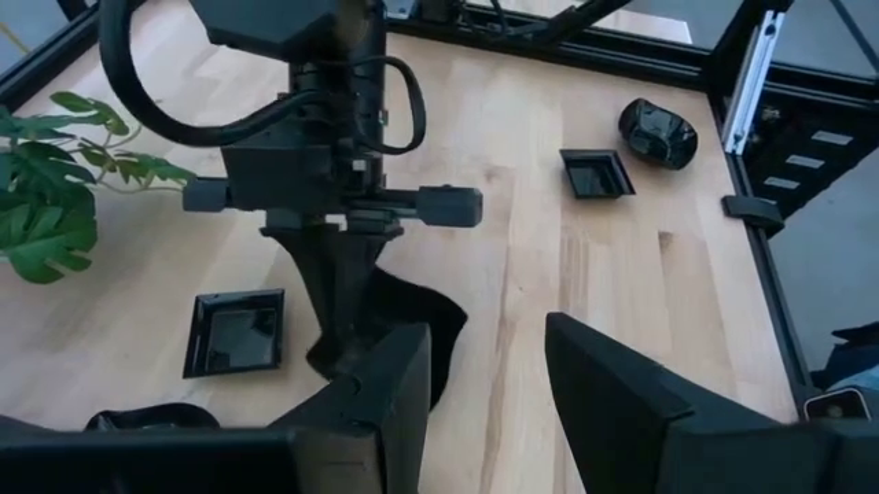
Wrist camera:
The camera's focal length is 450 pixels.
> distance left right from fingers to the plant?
Left 10.6 inches.
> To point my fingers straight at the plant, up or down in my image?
Up.
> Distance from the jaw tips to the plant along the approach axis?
7.6 inches.
